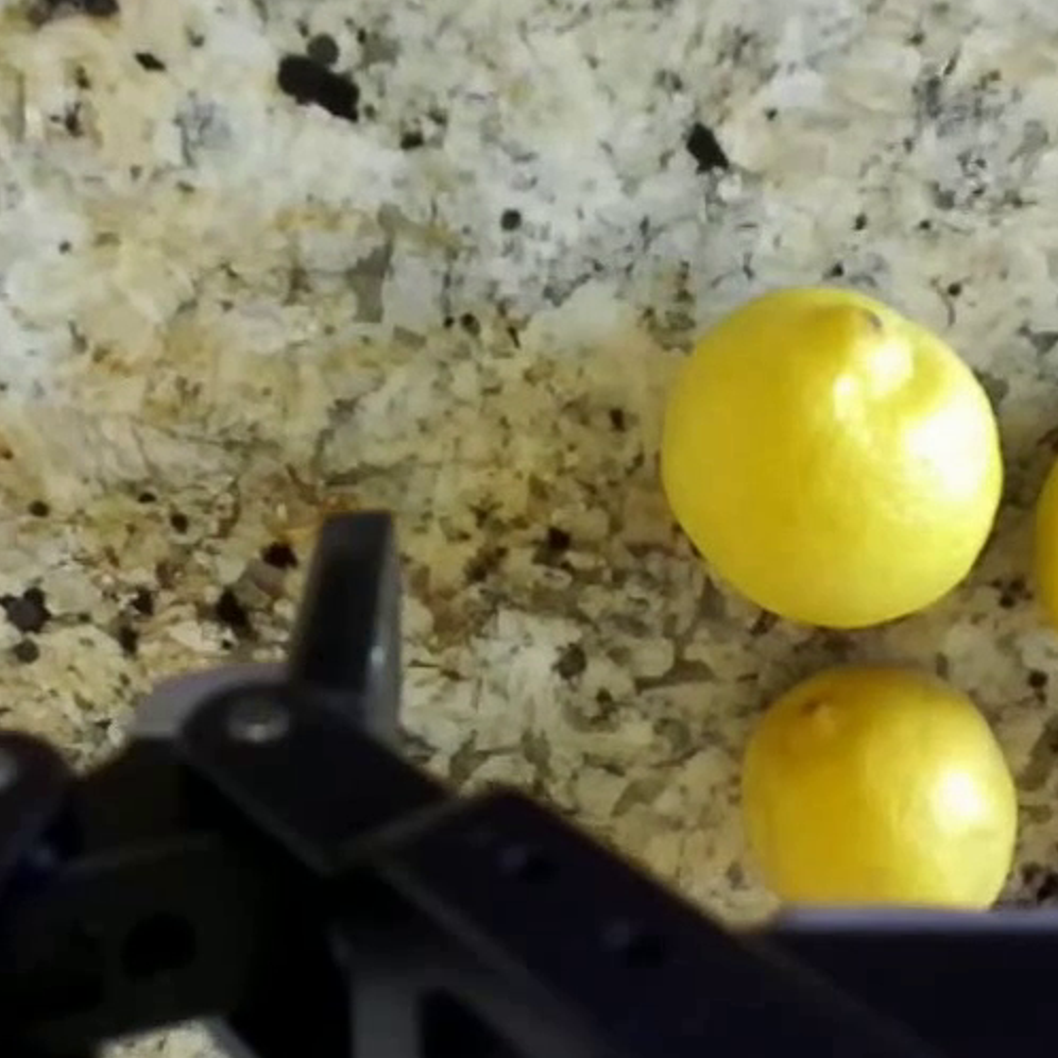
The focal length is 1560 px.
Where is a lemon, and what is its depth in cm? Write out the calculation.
Position in the image: (833, 428)
Edges: (677, 383), (984, 537)
Span in the image = √((984 - 677)² + (537 - 383)²) = 343 px
Real span ≈ 6.4 cm
Distance from the camera = focal length · real span / span in the image = 1560 · 6.4 / 343 = 29.1 cm
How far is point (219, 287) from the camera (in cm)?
32.1
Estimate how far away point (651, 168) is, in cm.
31.1
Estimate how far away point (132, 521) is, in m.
0.340
